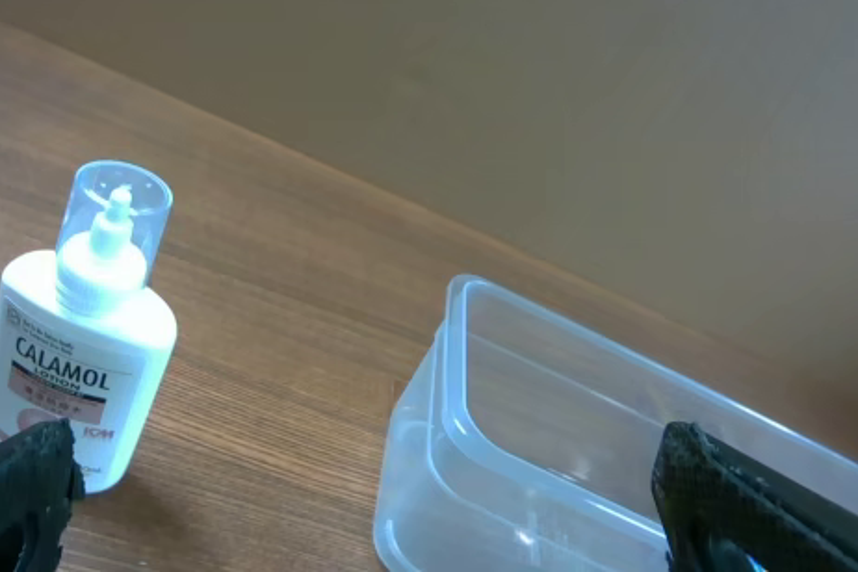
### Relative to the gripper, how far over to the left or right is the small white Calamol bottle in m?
0.091 left

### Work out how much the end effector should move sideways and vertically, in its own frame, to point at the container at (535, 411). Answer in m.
0.101 right, 0.184 down

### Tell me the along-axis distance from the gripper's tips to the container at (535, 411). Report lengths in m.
0.213

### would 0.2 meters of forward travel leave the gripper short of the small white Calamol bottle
No.

